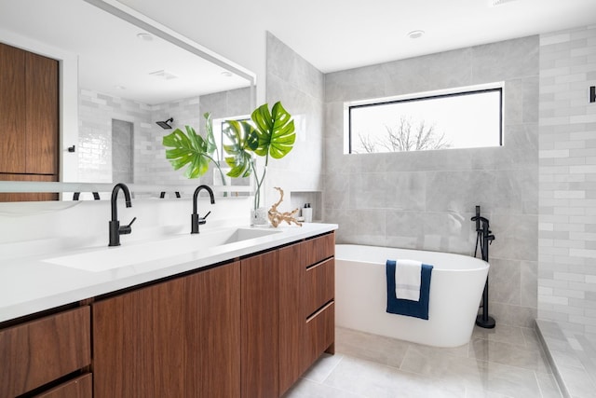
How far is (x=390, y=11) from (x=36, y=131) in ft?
7.56

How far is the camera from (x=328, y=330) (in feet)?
7.50

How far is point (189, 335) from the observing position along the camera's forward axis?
1184 mm

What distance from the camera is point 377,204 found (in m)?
3.48

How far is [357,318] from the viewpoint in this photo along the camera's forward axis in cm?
280

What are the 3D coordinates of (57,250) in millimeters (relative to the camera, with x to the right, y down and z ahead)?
(-962, 205, 1384)

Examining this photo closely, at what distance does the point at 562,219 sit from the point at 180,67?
303 cm

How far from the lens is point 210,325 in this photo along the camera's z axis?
128 cm

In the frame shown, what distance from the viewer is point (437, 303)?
99.0 inches

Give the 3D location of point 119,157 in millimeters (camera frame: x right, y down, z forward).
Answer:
(-851, -196, 1653)

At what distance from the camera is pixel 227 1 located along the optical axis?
2.25 meters

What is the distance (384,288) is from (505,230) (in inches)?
48.1

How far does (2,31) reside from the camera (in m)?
1.22

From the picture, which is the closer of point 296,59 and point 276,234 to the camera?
point 276,234

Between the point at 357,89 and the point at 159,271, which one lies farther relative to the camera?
the point at 357,89

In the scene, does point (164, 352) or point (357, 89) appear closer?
point (164, 352)

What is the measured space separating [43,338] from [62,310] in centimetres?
7

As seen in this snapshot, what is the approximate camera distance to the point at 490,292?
3.02m

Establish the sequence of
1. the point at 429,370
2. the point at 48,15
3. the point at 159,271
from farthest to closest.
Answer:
the point at 429,370, the point at 48,15, the point at 159,271

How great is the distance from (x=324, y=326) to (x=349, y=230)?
1526mm

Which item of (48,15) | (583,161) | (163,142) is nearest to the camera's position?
(48,15)

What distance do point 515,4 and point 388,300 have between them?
226 centimetres

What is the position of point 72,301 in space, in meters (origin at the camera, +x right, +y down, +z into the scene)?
(-0.54, 0.25, 0.83)
